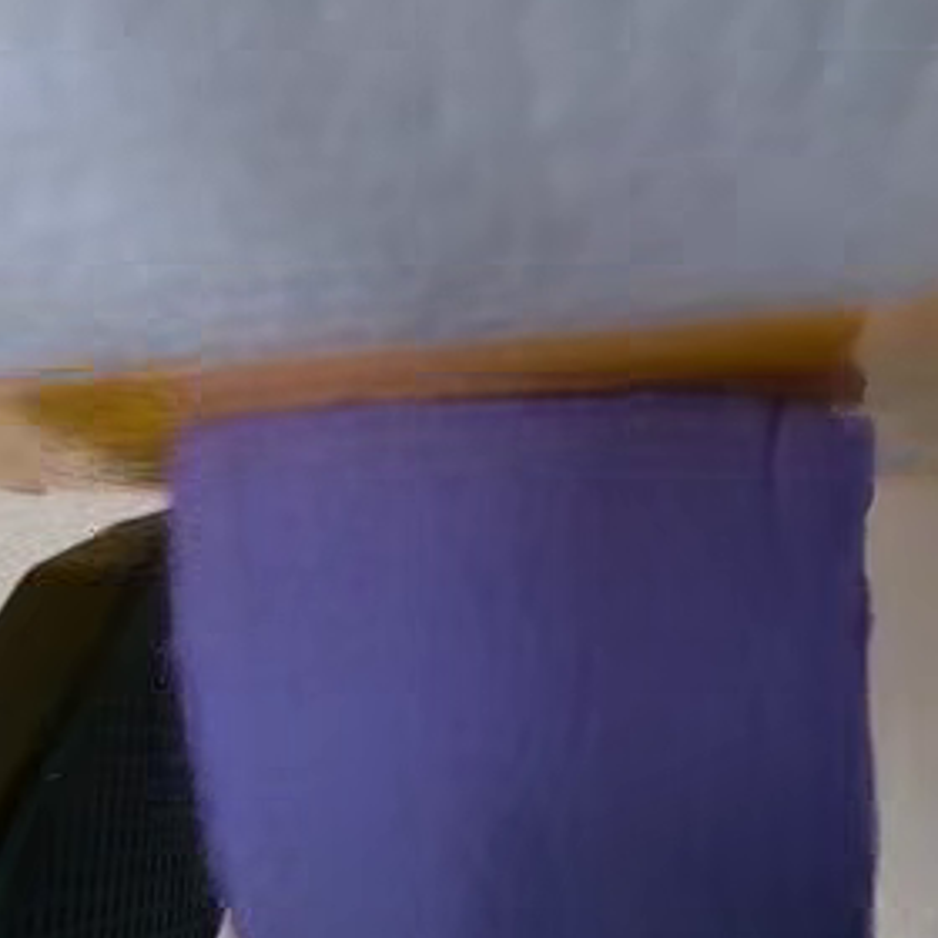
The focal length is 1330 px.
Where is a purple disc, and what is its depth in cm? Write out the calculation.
Location: (534, 795)
Edge pixels: (199, 812), (872, 812)
Span in pixels = 872 − 199 = 673 px
Real span ≈ 3.3 cm
Distance = focal length × real span / span in pixels = 1330 × 3.3 / 673 = 6.5 cm
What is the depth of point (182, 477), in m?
0.065
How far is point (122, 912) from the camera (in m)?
0.071
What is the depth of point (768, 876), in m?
0.060
